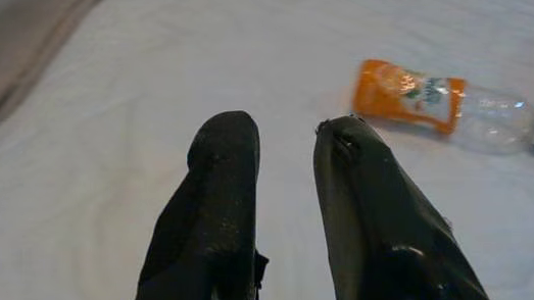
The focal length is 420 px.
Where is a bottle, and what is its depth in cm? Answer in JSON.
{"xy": [444, 105], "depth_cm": 37.3}
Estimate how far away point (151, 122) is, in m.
0.43
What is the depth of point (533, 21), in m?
0.56
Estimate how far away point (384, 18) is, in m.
0.59
